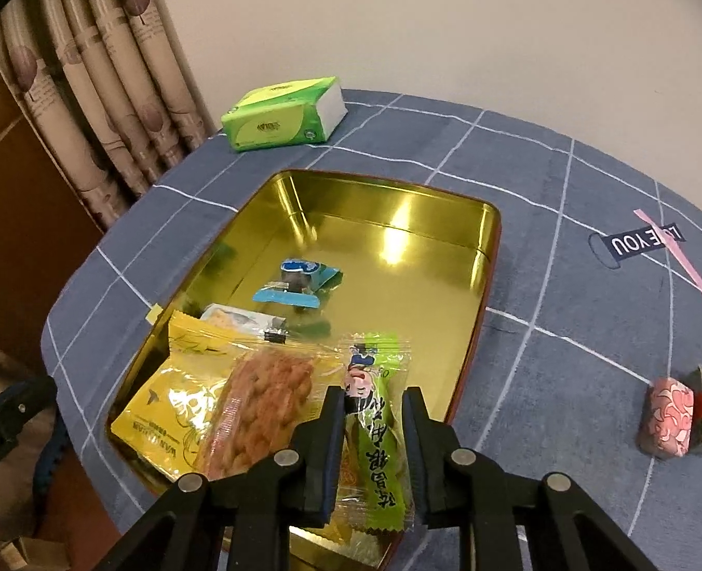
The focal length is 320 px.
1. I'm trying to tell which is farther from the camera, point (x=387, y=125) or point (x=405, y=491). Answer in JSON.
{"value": "point (x=387, y=125)"}
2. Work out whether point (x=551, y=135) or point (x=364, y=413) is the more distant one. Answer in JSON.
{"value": "point (x=551, y=135)"}
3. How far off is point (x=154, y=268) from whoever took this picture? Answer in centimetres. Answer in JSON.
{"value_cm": 28.5}
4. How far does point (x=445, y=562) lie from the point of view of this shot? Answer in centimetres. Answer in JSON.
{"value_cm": 11.3}
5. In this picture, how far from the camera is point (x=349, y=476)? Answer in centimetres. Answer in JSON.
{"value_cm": 9.5}
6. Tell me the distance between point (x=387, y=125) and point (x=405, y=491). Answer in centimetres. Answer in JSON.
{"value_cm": 38.2}
